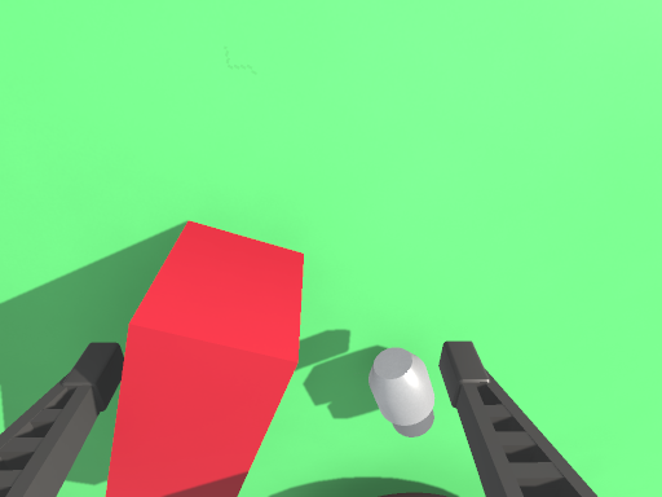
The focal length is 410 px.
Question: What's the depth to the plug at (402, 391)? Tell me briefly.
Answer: The camera is 5.4 inches from the plug at (402, 391).

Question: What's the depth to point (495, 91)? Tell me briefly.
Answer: Approximately 4.2 inches.

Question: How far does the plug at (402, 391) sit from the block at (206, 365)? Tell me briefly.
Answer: I'd say 2.9 inches.

